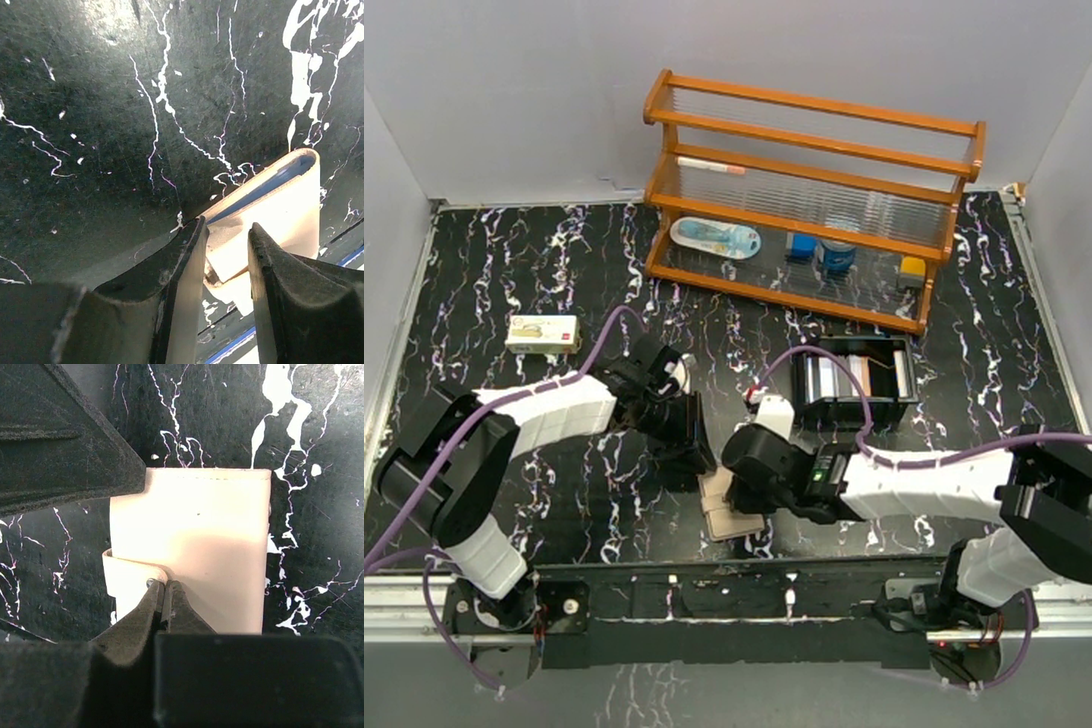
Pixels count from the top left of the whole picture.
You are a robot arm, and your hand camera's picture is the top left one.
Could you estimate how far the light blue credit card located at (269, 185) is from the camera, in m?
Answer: 0.157 m
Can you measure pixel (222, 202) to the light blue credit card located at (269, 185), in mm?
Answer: 25 mm
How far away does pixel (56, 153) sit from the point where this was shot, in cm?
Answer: 10.3 cm
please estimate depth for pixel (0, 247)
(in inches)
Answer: 4.5 in
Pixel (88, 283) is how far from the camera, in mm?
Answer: 146 mm
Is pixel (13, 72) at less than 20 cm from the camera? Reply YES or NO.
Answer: YES
